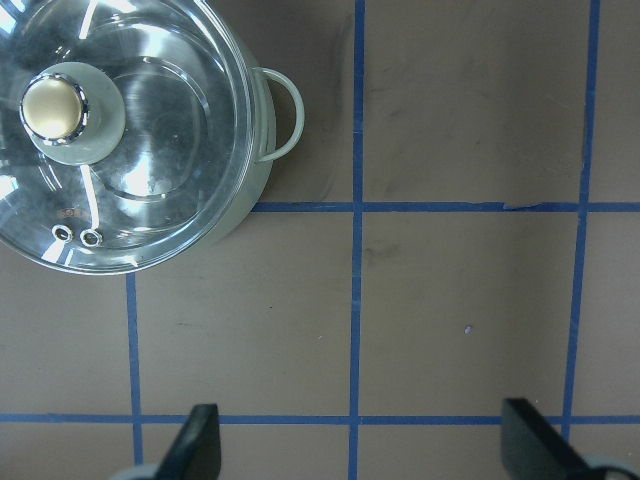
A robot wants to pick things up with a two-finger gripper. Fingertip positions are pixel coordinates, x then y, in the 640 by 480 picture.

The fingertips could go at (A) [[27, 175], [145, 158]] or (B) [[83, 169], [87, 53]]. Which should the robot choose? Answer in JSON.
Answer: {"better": "B", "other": "slips"}

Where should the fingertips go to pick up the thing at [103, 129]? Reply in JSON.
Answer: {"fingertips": [[19, 124], [138, 110]]}

